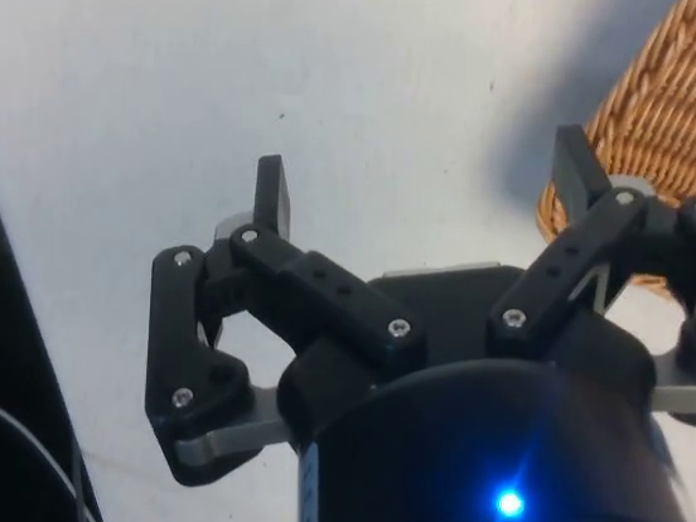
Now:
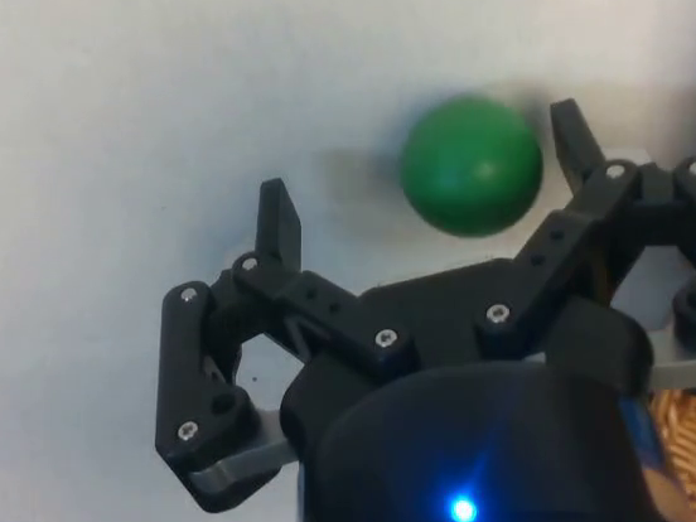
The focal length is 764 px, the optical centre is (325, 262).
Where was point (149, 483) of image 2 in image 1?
[165, 218]
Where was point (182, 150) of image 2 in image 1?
out of view
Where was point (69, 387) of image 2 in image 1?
[124, 105]
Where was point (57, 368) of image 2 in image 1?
[119, 83]
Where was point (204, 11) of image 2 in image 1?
out of view
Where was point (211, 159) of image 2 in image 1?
out of view
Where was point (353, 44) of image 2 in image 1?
out of view
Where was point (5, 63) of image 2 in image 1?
out of view
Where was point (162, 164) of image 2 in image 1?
out of view
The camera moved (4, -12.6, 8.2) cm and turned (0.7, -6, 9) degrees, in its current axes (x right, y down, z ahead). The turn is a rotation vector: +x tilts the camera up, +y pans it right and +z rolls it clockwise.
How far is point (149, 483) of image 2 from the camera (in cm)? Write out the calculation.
In image 1: (165, 218)
Lens distortion: small
With the camera's turn undone = (165, 218) rotated by (-0.7, 6, -9) degrees = (243, 247)
Shift in y = 247 - 483 = -236 px
Pixels from centre = 247 - 262 = -15 px
Depth = (focal length * move down - pixels from centre * move ahead) / shift = (764 * (-12.6) - (-15) * 8.2) / (-236) = (-9626.4 - (-123)) / (-236) = -9503.4 / (-236) = 40.3 cm
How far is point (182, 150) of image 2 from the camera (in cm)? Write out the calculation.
In image 1: out of view, so can't triangulate
Estimated depth: about 27.0 cm
